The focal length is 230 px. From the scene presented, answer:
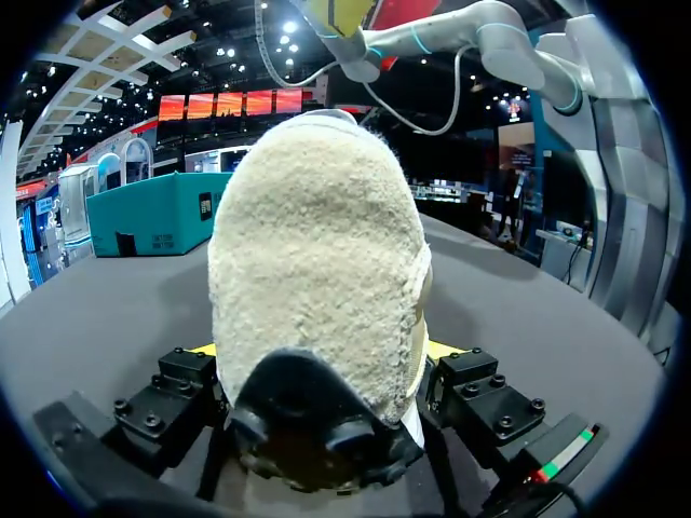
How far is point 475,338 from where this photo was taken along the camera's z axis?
14.9 centimetres

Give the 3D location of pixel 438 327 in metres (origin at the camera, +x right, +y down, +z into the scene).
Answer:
(0.082, 0.057, 0.168)

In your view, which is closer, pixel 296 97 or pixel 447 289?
pixel 447 289

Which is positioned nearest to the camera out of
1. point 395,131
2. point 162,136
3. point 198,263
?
point 198,263

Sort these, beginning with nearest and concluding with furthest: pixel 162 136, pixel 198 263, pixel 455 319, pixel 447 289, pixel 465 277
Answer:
pixel 455 319 < pixel 447 289 < pixel 465 277 < pixel 198 263 < pixel 162 136

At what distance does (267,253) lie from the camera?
5.7cm

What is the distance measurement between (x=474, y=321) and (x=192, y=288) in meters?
0.29

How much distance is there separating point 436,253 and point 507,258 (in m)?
0.15

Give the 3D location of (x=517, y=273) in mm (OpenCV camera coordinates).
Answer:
(269, 23, 265)

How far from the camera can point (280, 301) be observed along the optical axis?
0.06 m

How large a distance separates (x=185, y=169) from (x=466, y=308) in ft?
19.48

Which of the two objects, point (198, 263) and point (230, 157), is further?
point (230, 157)

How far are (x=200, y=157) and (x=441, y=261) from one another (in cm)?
568.6

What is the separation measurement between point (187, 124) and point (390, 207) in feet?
19.93

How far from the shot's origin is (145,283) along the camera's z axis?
22.2 cm

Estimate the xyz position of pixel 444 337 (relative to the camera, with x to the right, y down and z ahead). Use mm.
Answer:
(82, 61, 156)

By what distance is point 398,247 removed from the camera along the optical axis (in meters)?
0.06

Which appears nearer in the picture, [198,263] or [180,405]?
[180,405]

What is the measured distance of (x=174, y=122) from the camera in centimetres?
370.1

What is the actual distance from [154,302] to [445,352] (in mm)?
262

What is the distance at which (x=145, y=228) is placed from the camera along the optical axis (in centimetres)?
29.8

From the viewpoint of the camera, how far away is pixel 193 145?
4063 mm

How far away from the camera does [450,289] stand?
23.0 cm
